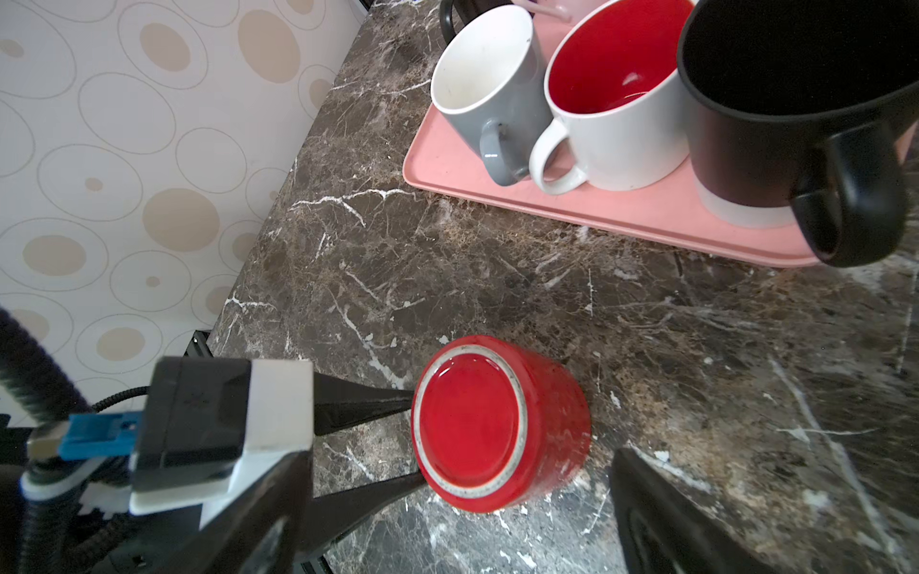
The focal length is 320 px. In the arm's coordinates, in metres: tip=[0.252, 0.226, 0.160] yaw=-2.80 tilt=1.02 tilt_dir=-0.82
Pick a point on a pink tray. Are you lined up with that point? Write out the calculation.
Pink tray: pixel (662, 212)
Going straight down, the gripper lands at: (539, 456)
Error right in the image ~ 0.079 m
Error up in the image ~ 0.141 m
Image right, in the arm's axes = (cos(yaw), sin(yaw)) = (cos(-2.80), sin(-2.80)) = (-0.942, -0.335)
Image up, in the arm's axes = (-sin(yaw), cos(yaw)) = (0.335, -0.942)
Move = error right * image right + error up * image up = 0.079 * (-0.942, -0.335) + 0.141 * (0.335, -0.942) = (-0.027, -0.159) m
New position = tip + move = (0.252, 0.226) + (-0.027, -0.159) = (0.225, 0.067) m
Length of the move = sqrt((-0.027)**2 + (-0.159)**2) = 0.161 m
Lined up (within 0.02 m)? 0.161 >= 0.02, so no
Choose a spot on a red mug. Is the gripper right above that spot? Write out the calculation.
Red mug: pixel (499, 409)
Going straight down, the gripper lands at: (539, 456)
Error right in the image ~ -0.014 m
Error up in the image ~ 0.020 m
Image right, in the arm's axes = (cos(yaw), sin(yaw)) = (cos(-2.80), sin(-2.80)) = (-0.942, -0.335)
Image up, in the arm's axes = (-sin(yaw), cos(yaw)) = (0.335, -0.942)
Move = error right * image right + error up * image up = -0.014 * (-0.942, -0.335) + 0.020 * (0.335, -0.942) = (0.020, -0.014) m
New position = tip + move = (0.252, 0.226) + (0.020, -0.014) = (0.272, 0.212) m
Length of the move = sqrt(0.020**2 + (-0.014)**2) = 0.024 m
Lined up (within 0.02 m)? 0.024 >= 0.02, so no
